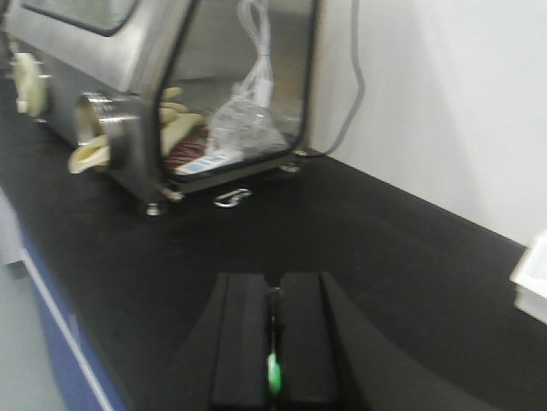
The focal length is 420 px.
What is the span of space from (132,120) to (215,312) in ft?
2.226

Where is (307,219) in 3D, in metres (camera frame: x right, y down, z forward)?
(0.068, 0.056, 0.834)

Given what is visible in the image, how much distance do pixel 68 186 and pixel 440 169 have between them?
2.571ft

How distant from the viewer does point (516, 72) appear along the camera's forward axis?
0.759 metres

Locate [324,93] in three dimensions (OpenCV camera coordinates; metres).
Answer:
(0.135, -0.258, 1.117)

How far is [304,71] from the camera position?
93.5 cm

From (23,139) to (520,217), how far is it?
3.759 ft

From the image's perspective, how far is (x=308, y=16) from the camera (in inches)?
34.83

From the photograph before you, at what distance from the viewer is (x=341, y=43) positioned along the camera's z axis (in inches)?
40.70

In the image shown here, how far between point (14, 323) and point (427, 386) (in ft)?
5.885

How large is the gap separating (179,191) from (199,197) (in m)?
0.095

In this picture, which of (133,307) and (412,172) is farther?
(412,172)

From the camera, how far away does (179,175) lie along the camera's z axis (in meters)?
0.792

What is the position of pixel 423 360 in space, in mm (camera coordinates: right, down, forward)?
(190, 215, 539)

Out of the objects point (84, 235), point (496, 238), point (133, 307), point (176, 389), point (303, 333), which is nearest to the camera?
point (176, 389)

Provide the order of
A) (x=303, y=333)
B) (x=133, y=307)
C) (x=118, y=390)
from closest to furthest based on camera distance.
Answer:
(x=303, y=333) → (x=118, y=390) → (x=133, y=307)

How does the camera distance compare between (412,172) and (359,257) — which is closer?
(359,257)

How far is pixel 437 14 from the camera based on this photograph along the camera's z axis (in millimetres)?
842

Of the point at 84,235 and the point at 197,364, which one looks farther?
the point at 84,235

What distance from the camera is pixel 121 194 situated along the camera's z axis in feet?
2.824

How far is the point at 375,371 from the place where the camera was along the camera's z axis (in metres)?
0.074

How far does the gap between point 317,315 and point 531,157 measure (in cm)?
82.2

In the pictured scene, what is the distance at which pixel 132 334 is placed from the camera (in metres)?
0.538
